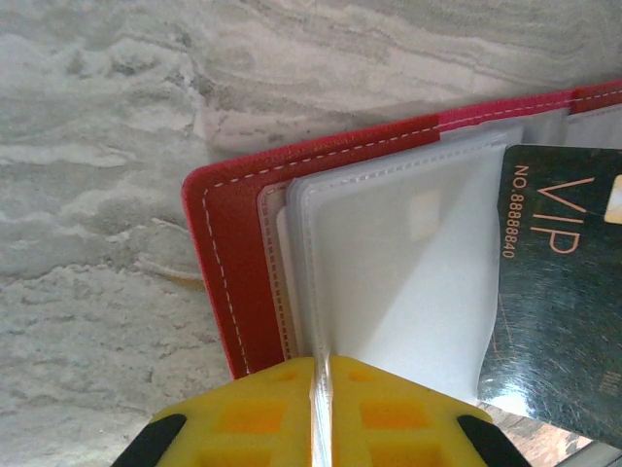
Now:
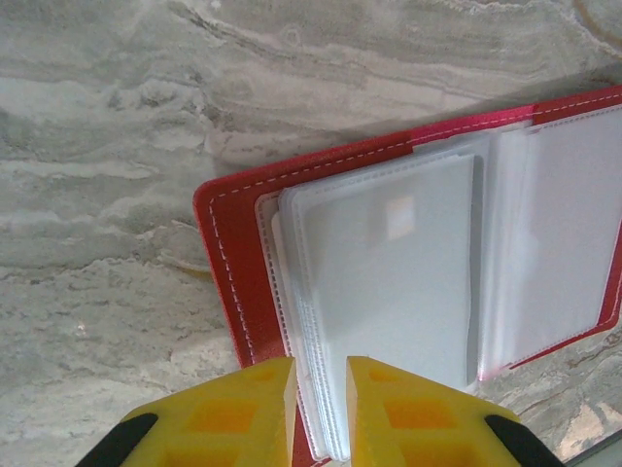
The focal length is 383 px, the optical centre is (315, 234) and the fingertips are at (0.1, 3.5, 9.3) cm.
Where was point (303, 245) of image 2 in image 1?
[312, 248]
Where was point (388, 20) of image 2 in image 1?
out of view
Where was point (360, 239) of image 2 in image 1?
[377, 240]
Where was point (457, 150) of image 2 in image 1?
[489, 139]
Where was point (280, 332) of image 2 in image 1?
[281, 344]
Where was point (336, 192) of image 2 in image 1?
[354, 184]
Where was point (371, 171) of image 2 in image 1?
[394, 161]
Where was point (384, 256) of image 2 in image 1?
[402, 258]
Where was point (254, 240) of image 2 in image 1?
[255, 240]
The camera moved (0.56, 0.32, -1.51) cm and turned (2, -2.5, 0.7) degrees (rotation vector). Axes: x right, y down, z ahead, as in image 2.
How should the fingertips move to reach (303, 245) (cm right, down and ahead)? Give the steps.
In image 1: (312, 248)
Lens distortion: small
Without the rotation = (312, 248) rotated by (-2, 2.5, -0.7) degrees = (329, 261)
Disparity in x = 329 − 303 = 26 px
Pixels from centre = 329 − 315 = 14 px
Depth = (focal length × move right − pixels from centre × move ahead) / disparity = (383 × 0.56 − 14 × (-1.51)) / 26 = (214.48 − (-21.14)) / 26 = 235.62 / 26 = 9.1 cm
Right of the camera = (x − centre x) × depth / focal length = (303 − 315) × 9.1 / 383 = -0.3 cm
Down from the camera = (y − centre y) × depth / focal length = (245 − 234) × 9.1 / 383 = 0.3 cm
Offset = (right, down, depth) − fingertips = (-0.3, 0.3, 9.1) − (0.1, 3.5, 9.3) = (-0.4, -3.2, -0.2) cm
Would the fingertips close on that exact spot? no
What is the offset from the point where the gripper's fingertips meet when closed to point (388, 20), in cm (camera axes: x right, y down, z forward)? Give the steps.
In image 1: out of view, so can't triangulate
Depth ≈ 9.2 cm
Right of the camera = (x − centre x) × depth / focal length = (388 − 315) × 9.2 / 383 = 1.8 cm
Down from the camera = (y − centre y) × depth / focal length = (20 − 234) × 9.2 / 383 = -5.1 cm
Offset = (right, down, depth) − fingertips = (1.8, -5.1, 9.2) − (0.1, 3.5, 9.3) = (1.7, -8.6, -0.1) cm
Would the fingertips close on that exact spot? no
